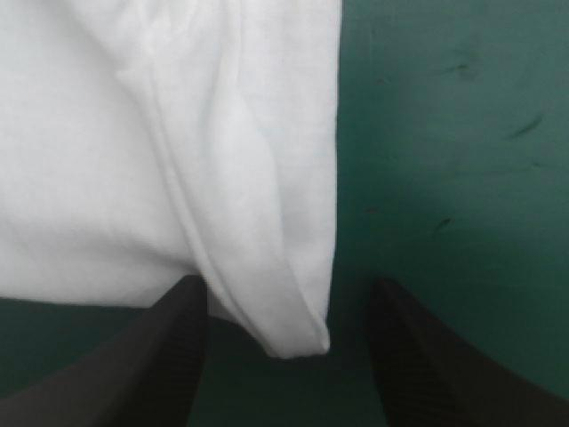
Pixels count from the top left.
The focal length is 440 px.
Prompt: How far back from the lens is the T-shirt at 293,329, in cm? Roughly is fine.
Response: It's roughly 12 centimetres from the lens.

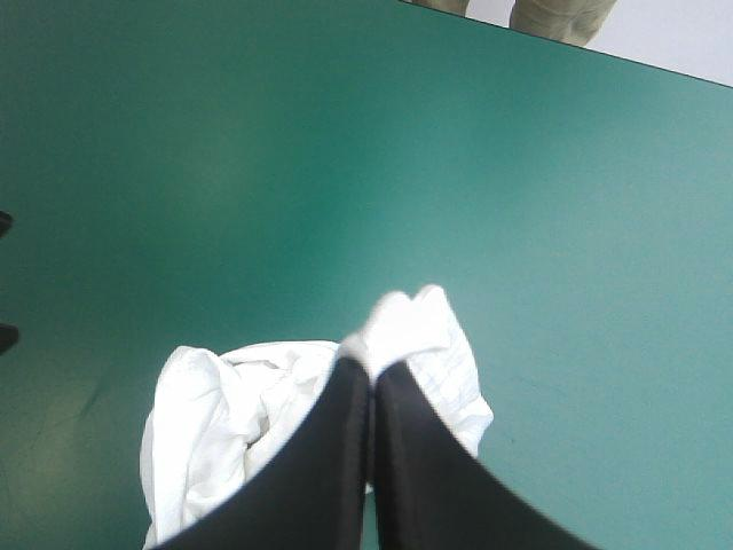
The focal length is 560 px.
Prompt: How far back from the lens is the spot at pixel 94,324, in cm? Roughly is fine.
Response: It's roughly 47 centimetres from the lens.

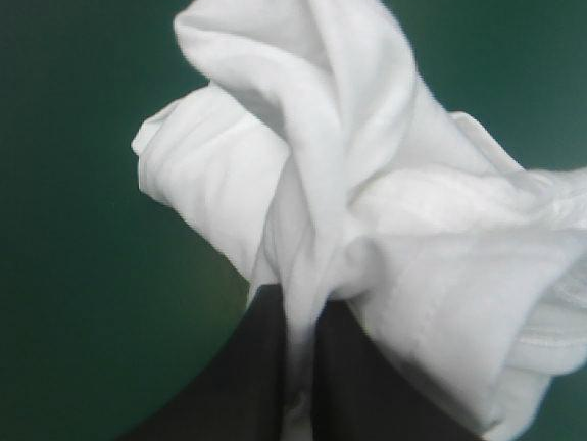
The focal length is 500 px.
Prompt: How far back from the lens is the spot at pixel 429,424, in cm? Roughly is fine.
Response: It's roughly 7 centimetres from the lens.

